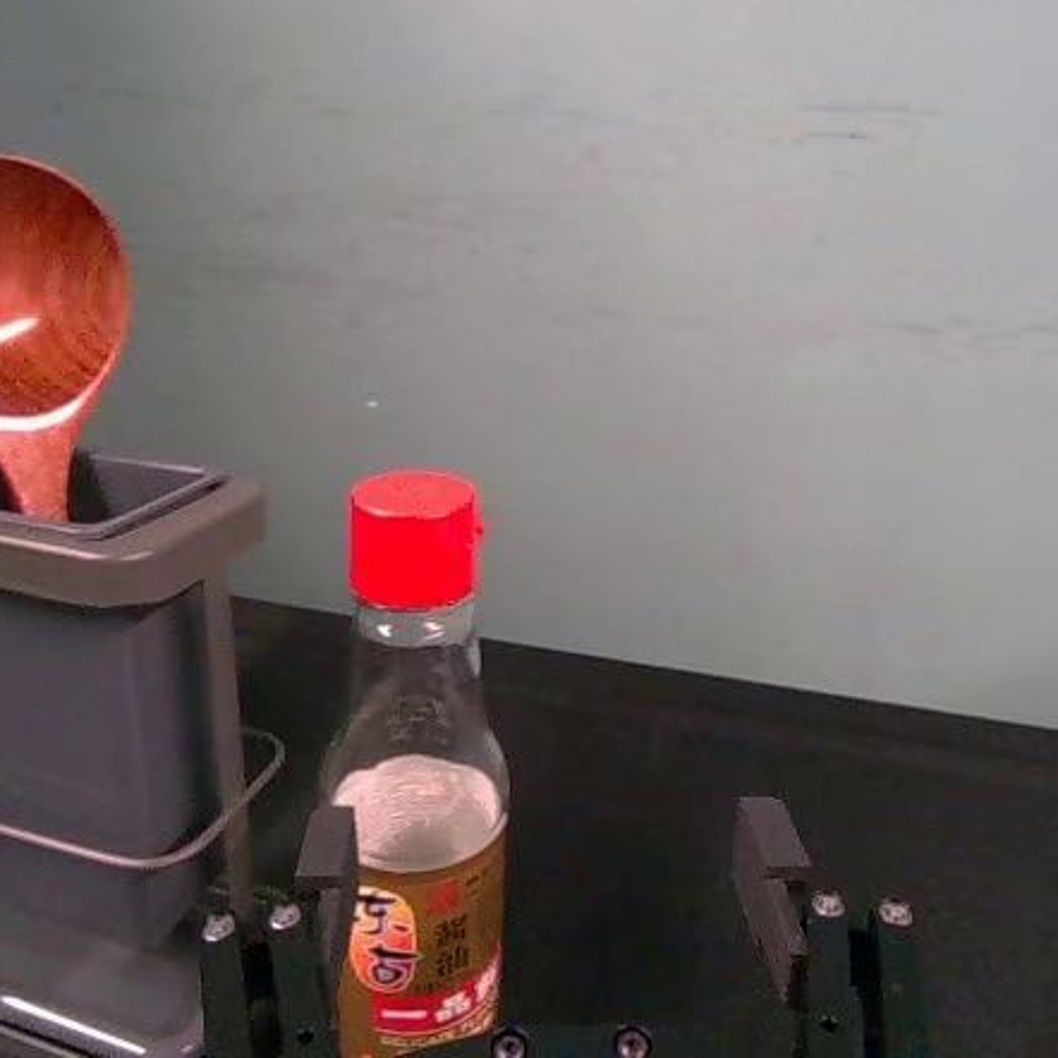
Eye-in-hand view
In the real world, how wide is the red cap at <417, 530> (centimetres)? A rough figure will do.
Approximately 3 cm.
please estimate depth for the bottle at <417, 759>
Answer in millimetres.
219 mm or so.
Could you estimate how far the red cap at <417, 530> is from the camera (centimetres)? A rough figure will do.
I'd say 20 cm.
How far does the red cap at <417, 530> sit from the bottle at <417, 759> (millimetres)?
Best guess: 58 mm.
